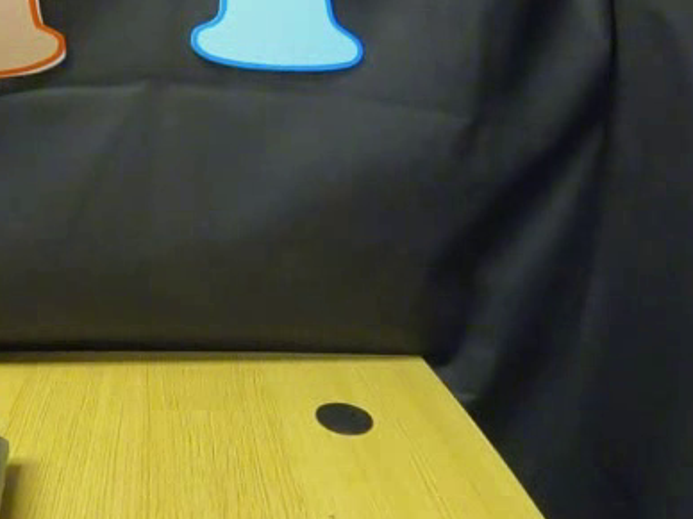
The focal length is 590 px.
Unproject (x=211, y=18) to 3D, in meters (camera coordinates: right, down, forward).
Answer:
(-0.100, -0.262, 0.492)

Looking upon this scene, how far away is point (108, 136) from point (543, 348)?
0.583 meters

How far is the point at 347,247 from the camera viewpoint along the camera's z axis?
59.4 cm

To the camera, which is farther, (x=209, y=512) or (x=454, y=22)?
(x=454, y=22)

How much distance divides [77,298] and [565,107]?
61.3 centimetres

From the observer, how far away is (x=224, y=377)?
1.870 ft

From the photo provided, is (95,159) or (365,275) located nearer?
(95,159)

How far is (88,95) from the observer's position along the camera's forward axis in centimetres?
47.0

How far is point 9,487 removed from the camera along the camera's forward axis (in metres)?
0.339

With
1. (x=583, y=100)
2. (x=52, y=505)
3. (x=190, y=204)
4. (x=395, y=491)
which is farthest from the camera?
(x=583, y=100)

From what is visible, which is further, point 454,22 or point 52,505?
point 454,22

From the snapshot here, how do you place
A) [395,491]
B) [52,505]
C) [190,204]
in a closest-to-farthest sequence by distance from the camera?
[52,505], [395,491], [190,204]

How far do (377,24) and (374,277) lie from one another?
0.996ft

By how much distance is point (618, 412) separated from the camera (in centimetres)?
68.8

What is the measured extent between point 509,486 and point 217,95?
0.469 m

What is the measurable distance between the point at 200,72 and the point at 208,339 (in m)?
0.306

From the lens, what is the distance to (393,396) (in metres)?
0.594

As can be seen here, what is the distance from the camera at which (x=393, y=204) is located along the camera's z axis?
60.0 cm

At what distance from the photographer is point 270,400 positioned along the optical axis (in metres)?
0.543

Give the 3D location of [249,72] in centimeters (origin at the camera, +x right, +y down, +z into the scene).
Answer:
(-7.5, -20.2, 51.6)

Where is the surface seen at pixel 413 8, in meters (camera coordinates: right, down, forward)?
(0.094, -0.305, 0.560)

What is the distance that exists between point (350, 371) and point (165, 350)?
8.09 inches

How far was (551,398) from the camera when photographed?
751 mm
